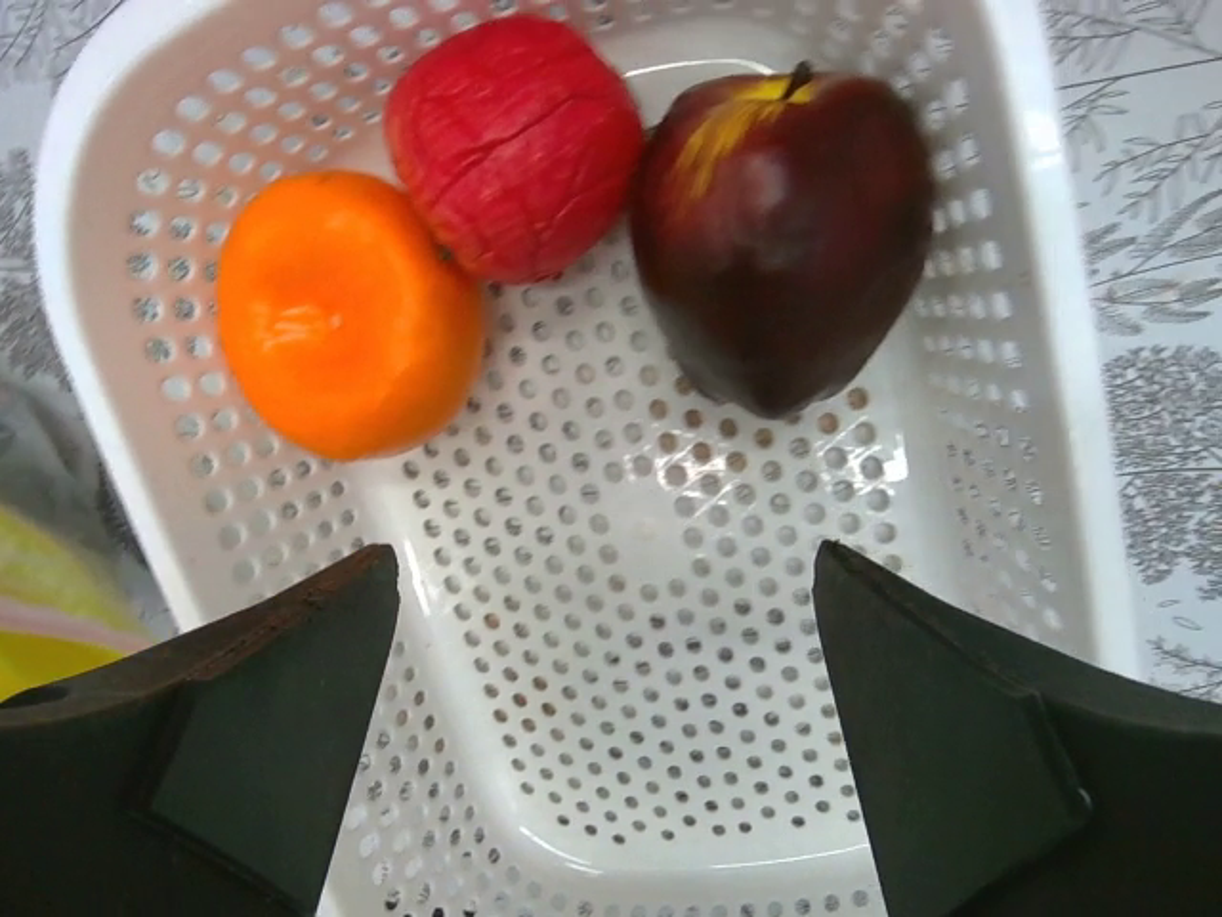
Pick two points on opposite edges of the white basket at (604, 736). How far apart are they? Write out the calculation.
Real size ≈ 24.6 cm
Edges: (107, 458), (1110, 458)
Apparent size = 1110 − 107 = 1003 px
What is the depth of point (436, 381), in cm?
21.1
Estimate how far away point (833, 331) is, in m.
0.180
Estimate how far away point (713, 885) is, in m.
0.305
